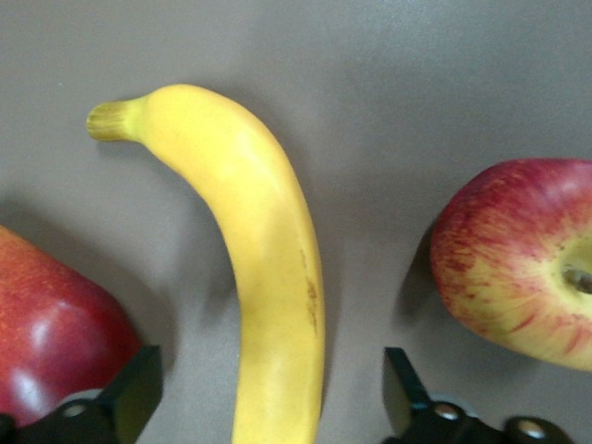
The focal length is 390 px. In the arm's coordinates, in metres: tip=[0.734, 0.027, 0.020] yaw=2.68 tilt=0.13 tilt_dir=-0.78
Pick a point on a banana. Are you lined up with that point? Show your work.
Banana: pixel (264, 279)
Spot straight below the gripper: (272, 369)
Offset right in the image ≈ 0.001 m
Offset up in the image ≈ 0.042 m
Image right, in the arm's axes = (cos(yaw), sin(yaw)) = (cos(2.68), sin(2.68)) = (-0.895, 0.445)
Image up, in the arm's axes = (-sin(yaw), cos(yaw)) = (-0.445, -0.895)
Move = offset right * image right + offset up * image up = 0.001 * (-0.895, 0.445) + 0.042 * (-0.445, -0.895) = (-0.020, -0.037) m
Target = tip + move = (0.734, 0.027) + (-0.020, -0.037) = (0.714, -0.010) m
Length of the move = sqrt((-0.020)^2 + (-0.037)^2) = 0.042 m
Lined up (within 0.02 m)? 0.042 >= 0.02, so no
